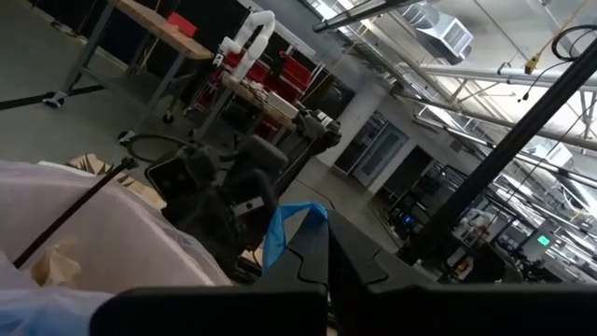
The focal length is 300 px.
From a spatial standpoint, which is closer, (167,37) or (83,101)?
(167,37)

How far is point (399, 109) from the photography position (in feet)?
17.324

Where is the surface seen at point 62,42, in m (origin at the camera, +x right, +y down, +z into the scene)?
(-2.693, -1.456, 3.389)

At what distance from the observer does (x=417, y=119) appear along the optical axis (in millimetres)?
5247

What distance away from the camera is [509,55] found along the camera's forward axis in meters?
3.544

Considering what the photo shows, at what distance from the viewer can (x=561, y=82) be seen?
60.7 centimetres

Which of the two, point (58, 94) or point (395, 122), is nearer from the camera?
point (58, 94)

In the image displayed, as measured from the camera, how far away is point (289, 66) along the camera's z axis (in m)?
3.774

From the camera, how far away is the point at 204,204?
0.961 feet

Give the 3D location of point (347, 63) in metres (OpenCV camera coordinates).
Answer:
(0.818, -1.873, 5.239)

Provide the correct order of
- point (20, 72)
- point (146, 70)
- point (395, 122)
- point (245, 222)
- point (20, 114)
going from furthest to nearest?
point (395, 122)
point (146, 70)
point (20, 72)
point (20, 114)
point (245, 222)

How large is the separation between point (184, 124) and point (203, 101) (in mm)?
364

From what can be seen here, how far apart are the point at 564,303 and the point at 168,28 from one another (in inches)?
114.81

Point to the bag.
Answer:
(93,247)

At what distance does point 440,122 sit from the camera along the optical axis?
16.795 ft

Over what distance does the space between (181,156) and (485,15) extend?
4015 mm

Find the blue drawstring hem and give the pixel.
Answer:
(277, 239)

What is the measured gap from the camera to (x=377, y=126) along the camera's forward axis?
535.1 centimetres

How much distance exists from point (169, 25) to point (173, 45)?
0.543m
